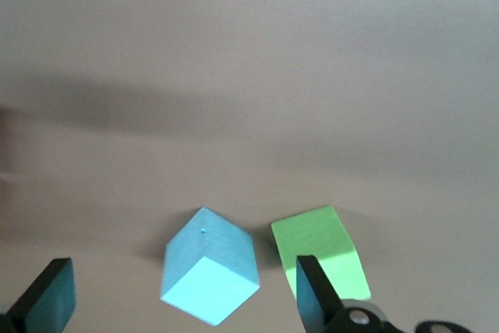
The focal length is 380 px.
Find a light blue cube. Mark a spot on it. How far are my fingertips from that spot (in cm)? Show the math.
Where the fingertips would meet: pixel (186, 261), depth ≈ 16.4 cm
Light blue cube: pixel (210, 269), depth ≈ 29.3 cm
Forward = object depth − fingertip depth = 29.3 − 16.4 = 12.9 cm
Right of the fingertips ≈ 1.0 cm
Down from the fingertips ≈ 5.3 cm
Total distance = √(forward² + right² + down²) = √(12.9² + 1.0² + 5.3²) = 14.0 cm
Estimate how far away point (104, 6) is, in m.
0.26
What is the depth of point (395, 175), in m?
0.34
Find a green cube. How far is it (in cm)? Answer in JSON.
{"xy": [316, 233], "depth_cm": 32.2}
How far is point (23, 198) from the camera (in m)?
0.33
